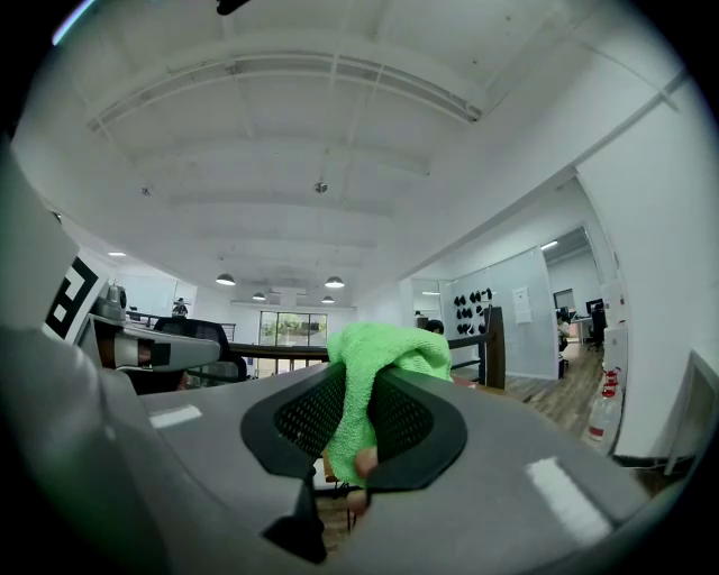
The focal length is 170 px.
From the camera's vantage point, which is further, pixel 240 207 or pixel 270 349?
pixel 240 207

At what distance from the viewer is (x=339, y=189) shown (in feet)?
9.59

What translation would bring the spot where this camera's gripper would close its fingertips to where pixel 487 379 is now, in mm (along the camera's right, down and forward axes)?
(1222, 891, 1174)

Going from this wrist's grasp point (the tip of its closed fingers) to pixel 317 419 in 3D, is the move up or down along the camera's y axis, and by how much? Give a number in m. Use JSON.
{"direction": "down", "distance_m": 0.019}

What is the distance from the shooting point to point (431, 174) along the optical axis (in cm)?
235.3

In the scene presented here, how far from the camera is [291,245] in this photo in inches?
172.10

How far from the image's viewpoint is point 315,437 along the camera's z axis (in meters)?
0.07

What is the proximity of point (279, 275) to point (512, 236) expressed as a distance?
267.61 inches

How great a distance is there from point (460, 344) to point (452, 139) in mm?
2654

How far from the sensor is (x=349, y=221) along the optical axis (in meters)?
3.79

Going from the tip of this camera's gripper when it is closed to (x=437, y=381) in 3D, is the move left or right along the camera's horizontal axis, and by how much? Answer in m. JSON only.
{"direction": "right", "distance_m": 0.046}

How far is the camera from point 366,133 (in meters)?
1.93

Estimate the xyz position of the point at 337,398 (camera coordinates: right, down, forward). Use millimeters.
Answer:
(-14, 71, 90)

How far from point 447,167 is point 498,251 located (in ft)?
7.17

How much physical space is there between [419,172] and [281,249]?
3.93 m

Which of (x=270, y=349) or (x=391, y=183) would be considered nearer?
(x=270, y=349)

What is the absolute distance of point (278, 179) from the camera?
2555 millimetres

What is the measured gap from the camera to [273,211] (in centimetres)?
329.3

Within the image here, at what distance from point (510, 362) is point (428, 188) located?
3.64 m

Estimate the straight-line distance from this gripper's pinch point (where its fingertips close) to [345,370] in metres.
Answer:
0.01

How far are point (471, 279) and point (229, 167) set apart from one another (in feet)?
18.14

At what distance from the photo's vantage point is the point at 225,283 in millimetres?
3619

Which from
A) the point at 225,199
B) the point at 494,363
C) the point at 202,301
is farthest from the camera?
the point at 202,301

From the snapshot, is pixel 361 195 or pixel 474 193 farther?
pixel 361 195

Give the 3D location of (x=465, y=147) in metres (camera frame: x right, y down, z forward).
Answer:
(1.344, -1.715, 1.635)

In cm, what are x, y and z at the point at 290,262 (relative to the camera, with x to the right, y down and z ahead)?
(-222.8, -60.3, 513.3)

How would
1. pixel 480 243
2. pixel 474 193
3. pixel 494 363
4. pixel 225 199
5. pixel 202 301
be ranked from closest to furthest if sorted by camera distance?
pixel 494 363, pixel 474 193, pixel 225 199, pixel 480 243, pixel 202 301
